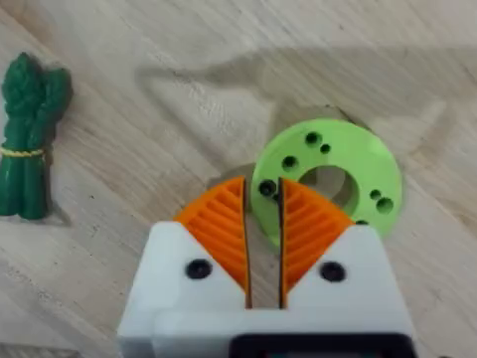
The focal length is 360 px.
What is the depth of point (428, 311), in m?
0.249
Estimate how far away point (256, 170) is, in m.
0.213
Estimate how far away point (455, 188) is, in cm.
23.1
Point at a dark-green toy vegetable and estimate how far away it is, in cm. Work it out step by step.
Pixel: (26, 139)
Endpoints: (20, 217), (40, 64)
Apparent span = sqrt((40 - 20)^2 + (217 - 64)^2) = 154 px
Physical span: about 9.5 cm
Depth = focal length * physical span / apparent span = 360 * 9.5 / 154 = 22.2 cm
